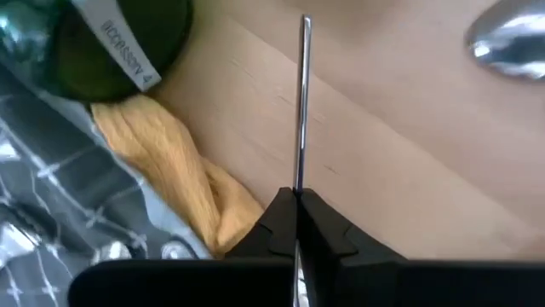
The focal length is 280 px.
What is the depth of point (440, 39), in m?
0.12
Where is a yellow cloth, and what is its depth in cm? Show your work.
Pixel: (171, 162)
Endpoints: (152, 185), (194, 145)
Size in pixels = sqrt((194 - 152)**2 + (185 - 145)**2) = 58 px
Real size ~ 3.0 cm
Distance = focal length * real size / size in pixels = 280 * 3.0 / 58 = 14.5 cm
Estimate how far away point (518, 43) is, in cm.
11.6
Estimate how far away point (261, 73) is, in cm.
14.7
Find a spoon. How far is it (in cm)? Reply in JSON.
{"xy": [511, 38], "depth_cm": 11.6}
